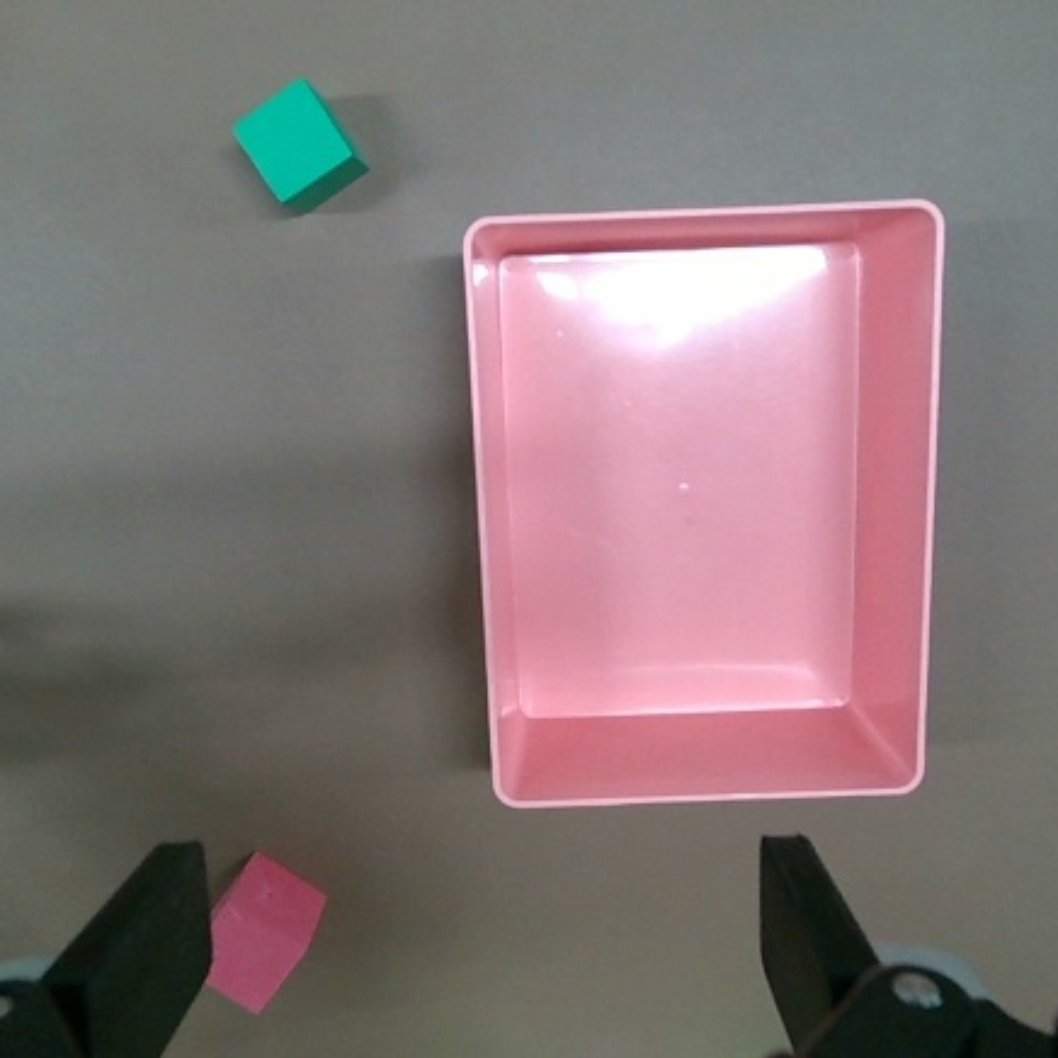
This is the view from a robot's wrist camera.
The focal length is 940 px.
Prompt: If this photo were flipped vertically, which side would the pink bin at <704, 384> be on, left or right? Format: JSON
Response: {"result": "right"}

Prompt: Rotating the image by a half turn, which half holds the green cube at <289, 139>, right or left? Format: JSON
Response: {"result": "right"}

Prompt: If the pink bin at <704, 384> were nudged away from the picture's centre line, which way would it travel, left or right? Format: JSON
Response: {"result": "right"}

